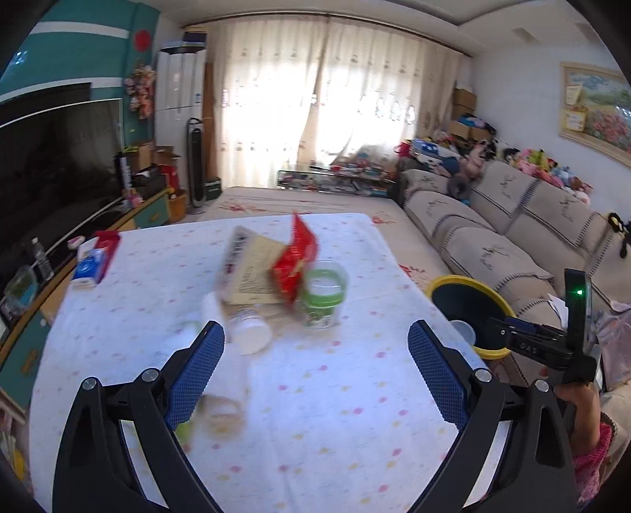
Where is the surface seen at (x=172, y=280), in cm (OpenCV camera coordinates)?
(-22.0, 3.1, 33.4)

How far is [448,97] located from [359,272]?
3.123 m

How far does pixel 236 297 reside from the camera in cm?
22.8

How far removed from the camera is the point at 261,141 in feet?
8.415

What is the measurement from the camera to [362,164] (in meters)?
2.680

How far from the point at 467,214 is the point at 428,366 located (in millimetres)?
1920

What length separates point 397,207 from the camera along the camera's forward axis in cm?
234.0

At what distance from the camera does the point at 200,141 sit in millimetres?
2014

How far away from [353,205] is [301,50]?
1.918 meters

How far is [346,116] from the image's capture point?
2449mm

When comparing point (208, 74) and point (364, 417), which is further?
point (208, 74)

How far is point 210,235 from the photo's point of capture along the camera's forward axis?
0.437 meters

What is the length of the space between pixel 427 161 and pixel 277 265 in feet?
7.921

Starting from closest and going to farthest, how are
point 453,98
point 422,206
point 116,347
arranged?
point 116,347 → point 422,206 → point 453,98

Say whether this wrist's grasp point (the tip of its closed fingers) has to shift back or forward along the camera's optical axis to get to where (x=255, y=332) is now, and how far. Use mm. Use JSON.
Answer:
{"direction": "forward", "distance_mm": 103}

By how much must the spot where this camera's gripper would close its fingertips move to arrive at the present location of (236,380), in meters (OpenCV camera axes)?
(-0.064, 0.066, 0.050)

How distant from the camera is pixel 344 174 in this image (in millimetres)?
2540

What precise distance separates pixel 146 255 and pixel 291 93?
8.821 ft

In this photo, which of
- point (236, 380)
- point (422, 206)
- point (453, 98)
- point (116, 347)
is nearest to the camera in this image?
point (236, 380)

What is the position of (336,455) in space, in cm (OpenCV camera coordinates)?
(2.1, 17.2, 16.4)

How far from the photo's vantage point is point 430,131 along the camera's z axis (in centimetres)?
247.5

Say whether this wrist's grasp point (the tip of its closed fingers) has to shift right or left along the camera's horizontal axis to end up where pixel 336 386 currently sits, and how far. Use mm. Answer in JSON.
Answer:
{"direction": "right", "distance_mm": 23}

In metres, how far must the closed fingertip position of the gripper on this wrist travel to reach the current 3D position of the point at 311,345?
0.153

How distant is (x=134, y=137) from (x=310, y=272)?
255.5 cm

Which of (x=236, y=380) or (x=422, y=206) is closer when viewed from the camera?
(x=236, y=380)

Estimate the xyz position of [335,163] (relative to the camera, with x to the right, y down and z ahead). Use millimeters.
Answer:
(264, -1165, 2754)
